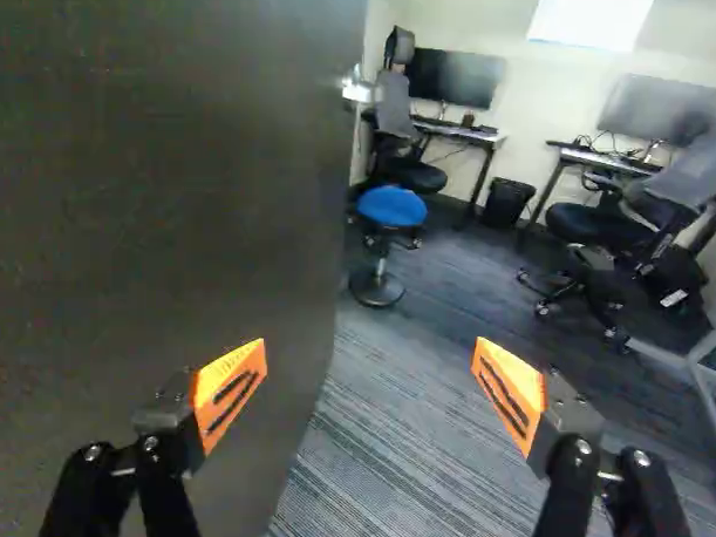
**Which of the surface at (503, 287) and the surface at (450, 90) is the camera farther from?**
the surface at (450, 90)

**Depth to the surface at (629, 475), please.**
approximately 9 cm

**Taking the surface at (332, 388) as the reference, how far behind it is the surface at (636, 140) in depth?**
approximately 93 cm

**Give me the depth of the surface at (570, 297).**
approximately 180 cm

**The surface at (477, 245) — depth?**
approximately 231 cm

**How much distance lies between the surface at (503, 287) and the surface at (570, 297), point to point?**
approximately 44 cm

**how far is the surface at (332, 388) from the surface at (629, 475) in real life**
approximately 110 cm

